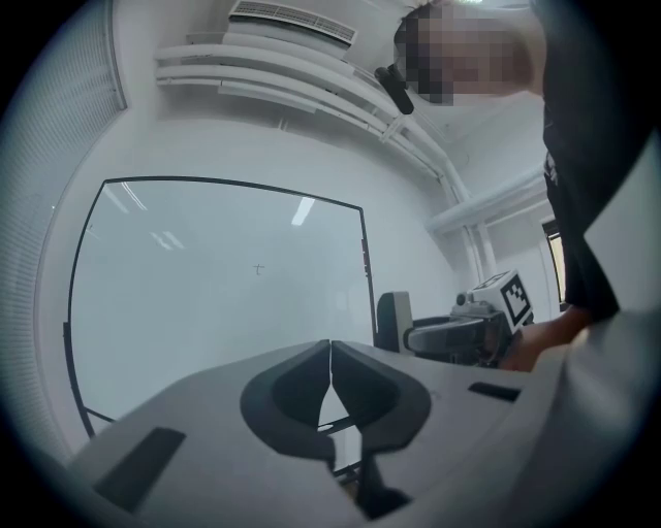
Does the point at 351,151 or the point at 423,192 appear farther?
the point at 423,192

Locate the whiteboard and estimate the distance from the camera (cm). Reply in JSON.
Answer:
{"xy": [206, 300], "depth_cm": 38.2}

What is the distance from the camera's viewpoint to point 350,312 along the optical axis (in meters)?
0.58

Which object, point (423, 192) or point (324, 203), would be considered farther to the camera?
point (423, 192)

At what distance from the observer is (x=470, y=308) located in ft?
0.57

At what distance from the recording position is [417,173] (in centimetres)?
192.1

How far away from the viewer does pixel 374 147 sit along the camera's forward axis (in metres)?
1.56

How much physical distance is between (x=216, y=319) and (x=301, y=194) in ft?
1.79

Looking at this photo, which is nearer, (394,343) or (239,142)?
(394,343)

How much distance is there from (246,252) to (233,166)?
76.1 cm

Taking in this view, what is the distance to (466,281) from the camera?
5.133ft

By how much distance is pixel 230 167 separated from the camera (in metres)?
0.80

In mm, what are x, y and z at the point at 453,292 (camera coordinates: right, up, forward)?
(1523, -355, 1621)

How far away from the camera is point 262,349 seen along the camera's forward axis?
0.42 metres

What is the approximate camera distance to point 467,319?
163mm

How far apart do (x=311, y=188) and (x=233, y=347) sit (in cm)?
102.5

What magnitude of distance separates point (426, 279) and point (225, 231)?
1595mm

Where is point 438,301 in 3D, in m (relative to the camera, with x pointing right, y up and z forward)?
(1.121, -0.396, 1.413)
